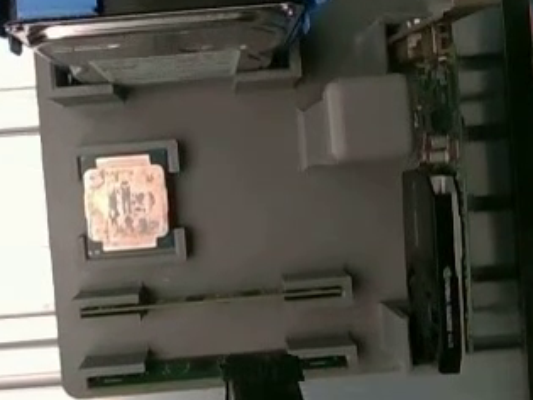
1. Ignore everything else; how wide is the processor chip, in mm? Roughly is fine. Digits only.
44
